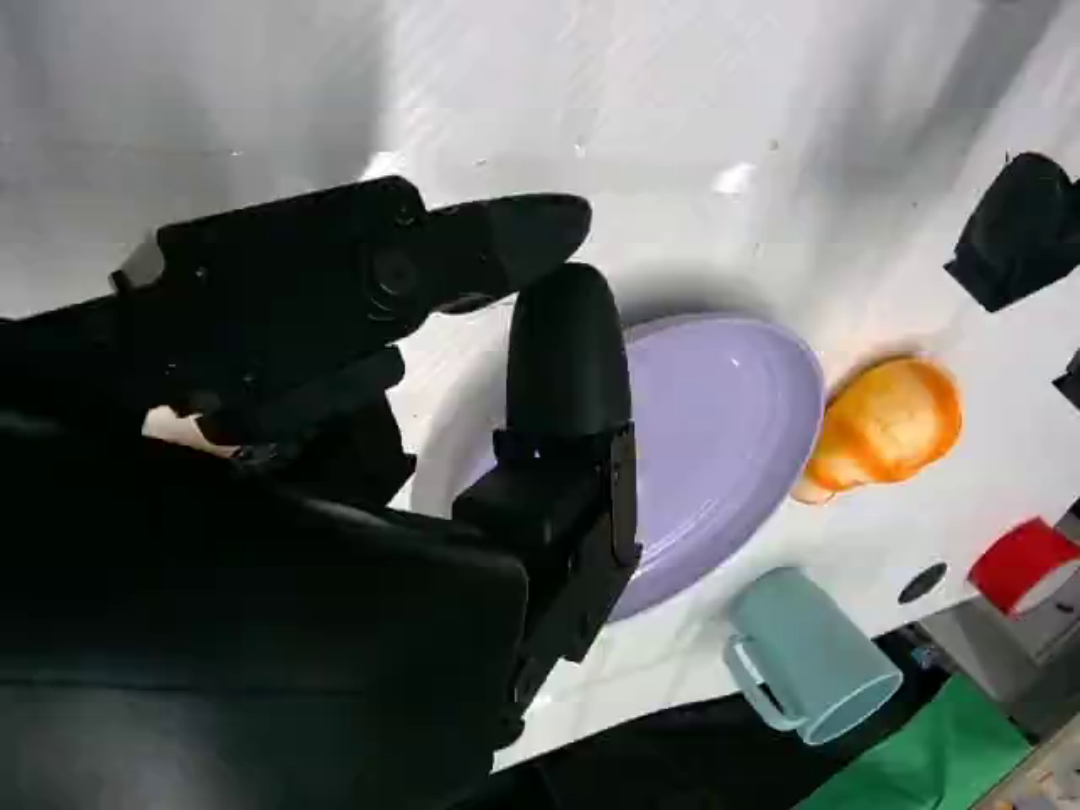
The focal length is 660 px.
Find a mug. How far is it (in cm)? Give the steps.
Location: (812, 658)
Edge pixels: (751, 706), (846, 615)
Span in pixels = sqrt((846 - 751)^2 + (706 - 615)^2) = 132 px
True span ≈ 8.9 cm
Distance = focal length * true span / span in pixels = 660 * 8.9 / 132 = 44.5 cm
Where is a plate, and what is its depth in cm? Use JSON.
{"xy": [726, 422], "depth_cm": 32.7}
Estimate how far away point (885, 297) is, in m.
0.331
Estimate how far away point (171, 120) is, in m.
0.165
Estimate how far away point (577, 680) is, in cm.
44.8
